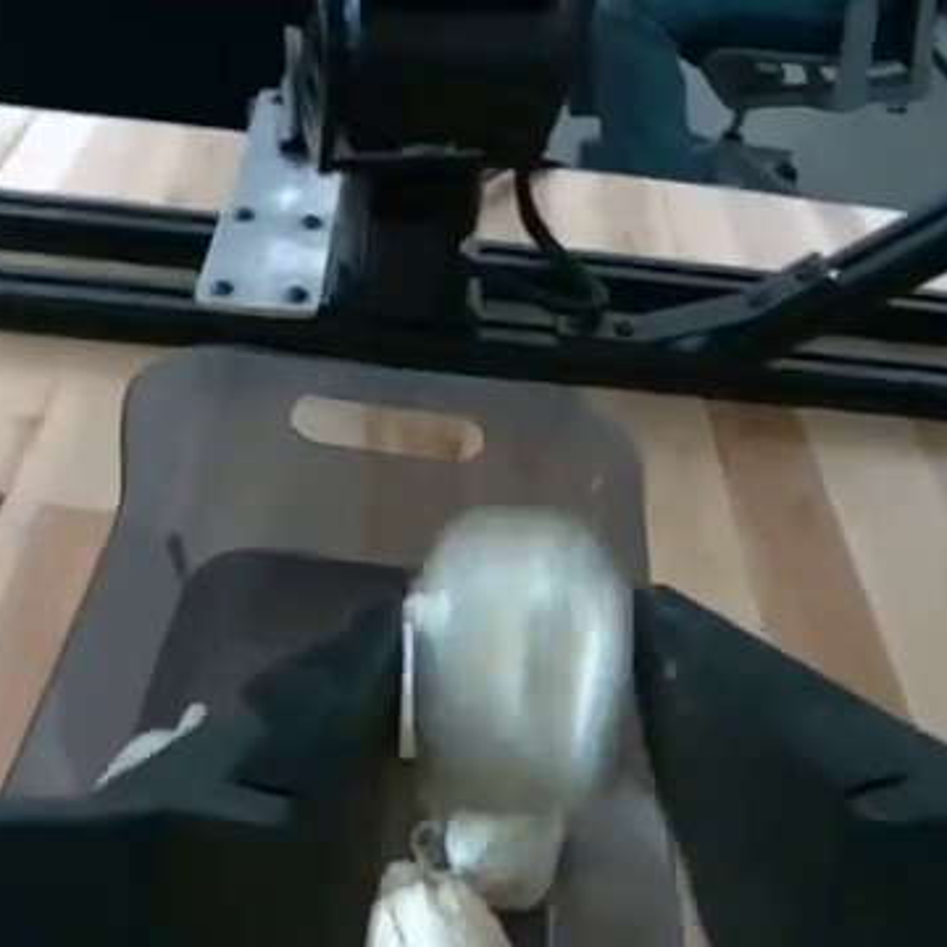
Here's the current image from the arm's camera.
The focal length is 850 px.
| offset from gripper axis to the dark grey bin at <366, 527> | left by 40 mm; down by 60 mm |
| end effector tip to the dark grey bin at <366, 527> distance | 190 mm |
